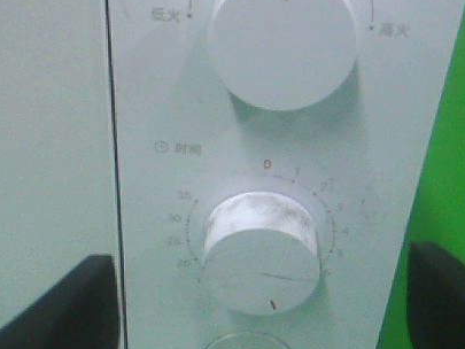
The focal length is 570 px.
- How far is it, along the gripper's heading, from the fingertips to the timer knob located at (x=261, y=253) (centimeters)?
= 4.4
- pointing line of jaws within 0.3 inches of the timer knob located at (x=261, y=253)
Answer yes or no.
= No.
